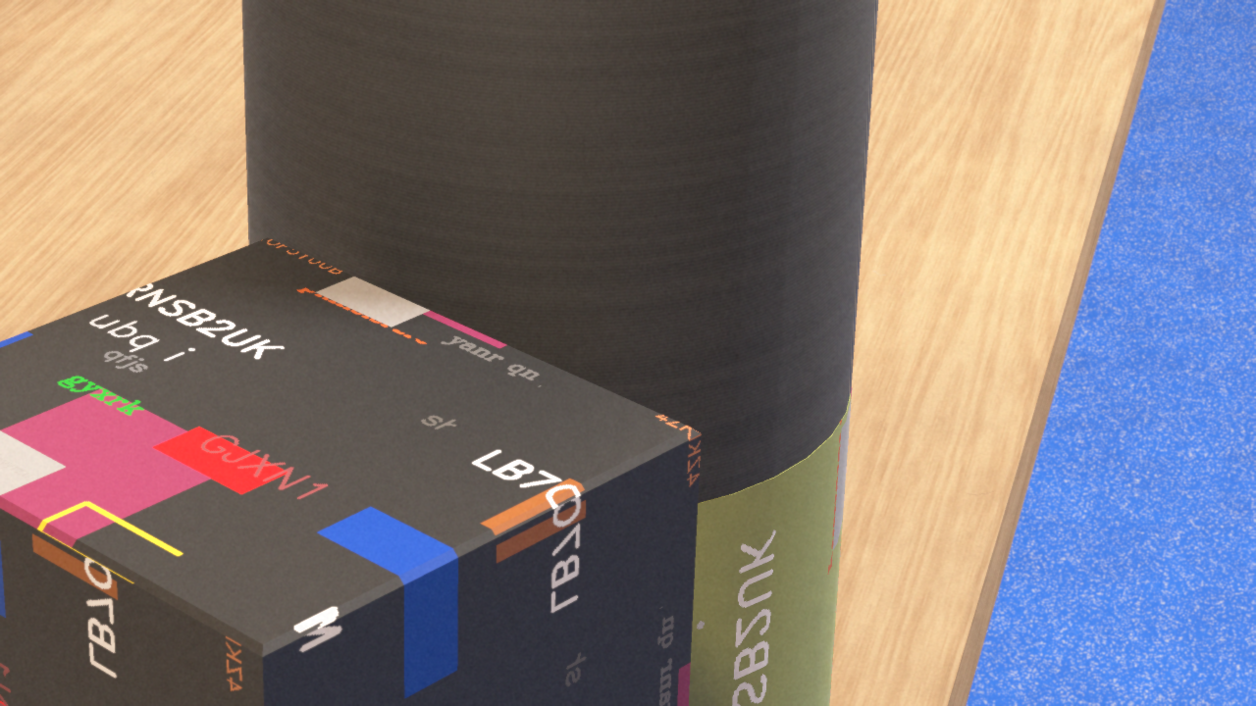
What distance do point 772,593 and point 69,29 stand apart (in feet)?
2.006

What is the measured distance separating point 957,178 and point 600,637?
572 mm

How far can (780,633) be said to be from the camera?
0.445 metres

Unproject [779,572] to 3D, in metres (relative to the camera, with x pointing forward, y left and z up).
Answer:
(0.439, -0.021, -0.031)

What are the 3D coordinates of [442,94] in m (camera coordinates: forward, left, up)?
(0.393, 0.024, 0.033)

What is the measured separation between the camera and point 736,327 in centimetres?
41.4

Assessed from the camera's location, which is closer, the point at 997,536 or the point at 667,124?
the point at 667,124

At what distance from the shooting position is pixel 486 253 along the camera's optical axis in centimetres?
40.1

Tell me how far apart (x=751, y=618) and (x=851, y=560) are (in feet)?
0.916

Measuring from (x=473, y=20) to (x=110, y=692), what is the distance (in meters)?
0.101

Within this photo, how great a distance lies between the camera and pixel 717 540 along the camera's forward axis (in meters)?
0.428

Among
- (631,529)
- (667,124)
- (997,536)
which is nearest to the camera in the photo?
(631,529)

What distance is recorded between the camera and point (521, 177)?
1.298ft

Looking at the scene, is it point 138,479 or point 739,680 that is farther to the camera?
point 739,680

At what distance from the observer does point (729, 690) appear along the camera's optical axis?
44.1 cm

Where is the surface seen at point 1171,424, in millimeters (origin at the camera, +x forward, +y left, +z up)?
(2533, -444, -58)

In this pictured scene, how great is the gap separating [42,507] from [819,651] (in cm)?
15.6

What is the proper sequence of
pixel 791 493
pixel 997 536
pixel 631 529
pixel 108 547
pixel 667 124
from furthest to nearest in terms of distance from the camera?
pixel 997 536 → pixel 791 493 → pixel 667 124 → pixel 631 529 → pixel 108 547

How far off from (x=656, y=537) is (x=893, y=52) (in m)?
0.662

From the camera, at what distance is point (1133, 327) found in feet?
8.826

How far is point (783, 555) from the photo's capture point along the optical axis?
0.439 meters

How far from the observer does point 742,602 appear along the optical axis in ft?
1.429
